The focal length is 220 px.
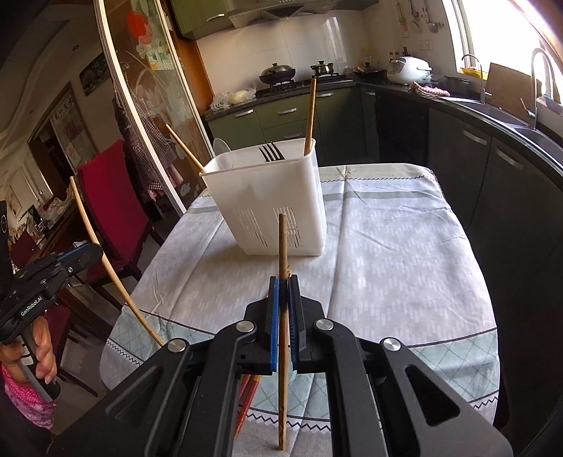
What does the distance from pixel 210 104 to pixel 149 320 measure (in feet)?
6.737

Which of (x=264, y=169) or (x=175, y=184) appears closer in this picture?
(x=264, y=169)

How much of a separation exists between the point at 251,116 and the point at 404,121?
3.711ft

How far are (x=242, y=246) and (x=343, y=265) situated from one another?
0.160 m

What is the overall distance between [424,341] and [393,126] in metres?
1.365

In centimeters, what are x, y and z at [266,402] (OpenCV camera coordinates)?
(-1.5, 18.5, 18.1)

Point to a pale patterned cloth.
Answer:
[387,253]

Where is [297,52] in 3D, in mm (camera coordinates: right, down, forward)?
(172, -1748, 1572)

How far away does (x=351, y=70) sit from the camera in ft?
5.350

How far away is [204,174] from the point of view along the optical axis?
249 mm

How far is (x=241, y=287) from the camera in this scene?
311 millimetres

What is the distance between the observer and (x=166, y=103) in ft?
3.256

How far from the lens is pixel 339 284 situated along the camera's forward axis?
27.1cm

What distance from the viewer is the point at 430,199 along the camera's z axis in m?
0.334

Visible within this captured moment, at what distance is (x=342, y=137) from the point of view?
169.4 cm

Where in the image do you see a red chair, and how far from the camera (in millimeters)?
[113, 211], 870 millimeters

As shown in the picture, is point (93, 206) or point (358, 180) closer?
point (358, 180)

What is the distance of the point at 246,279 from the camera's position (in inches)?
12.58

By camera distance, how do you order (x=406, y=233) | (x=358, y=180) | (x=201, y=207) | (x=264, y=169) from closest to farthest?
(x=264, y=169) → (x=406, y=233) → (x=358, y=180) → (x=201, y=207)
